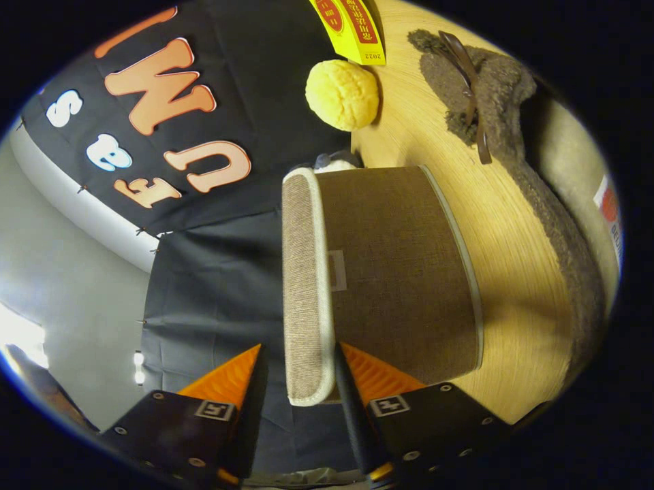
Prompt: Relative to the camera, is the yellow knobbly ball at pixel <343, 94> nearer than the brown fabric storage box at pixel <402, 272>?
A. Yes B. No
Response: B. No

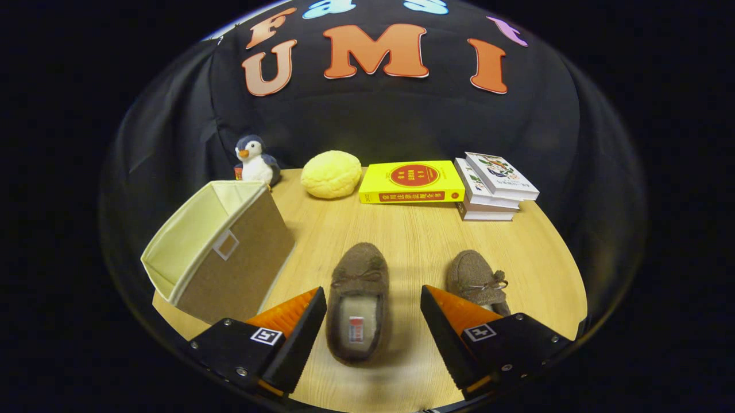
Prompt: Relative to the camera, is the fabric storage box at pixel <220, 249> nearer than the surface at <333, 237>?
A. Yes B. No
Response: A. Yes

